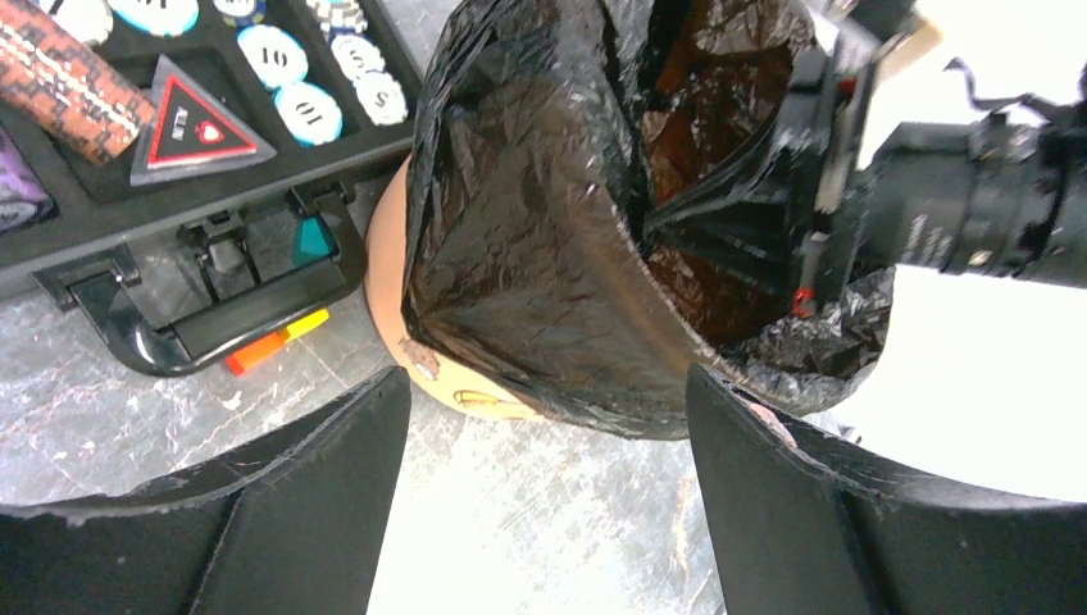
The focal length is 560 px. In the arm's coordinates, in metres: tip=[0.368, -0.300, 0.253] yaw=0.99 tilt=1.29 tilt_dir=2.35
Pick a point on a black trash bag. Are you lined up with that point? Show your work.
Black trash bag: at (582, 317)
Where the gripper would land if lowered vertically: (315, 449)
Offset right in the picture ≈ 0.035 m
Offset up in the picture ≈ 0.032 m
Picture right, in the arm's axes = (cos(yaw), sin(yaw)) = (cos(0.99), sin(0.99)) = (0.549, 0.836)
Picture up, in the arm's axes = (-sin(yaw), cos(yaw)) = (-0.836, 0.549)
Move = offset right * picture right + offset up * picture up = 0.035 * (0.549, 0.836) + 0.032 * (-0.836, 0.549) = (-0.008, 0.047) m
Goal = tip + move = (0.368, -0.300) + (-0.008, 0.047) = (0.360, -0.253) m
Length of the move = sqrt((-0.008)^2 + 0.047^2) = 0.048 m
Lined up (within 0.02 m)? 0.048 >= 0.02, so no
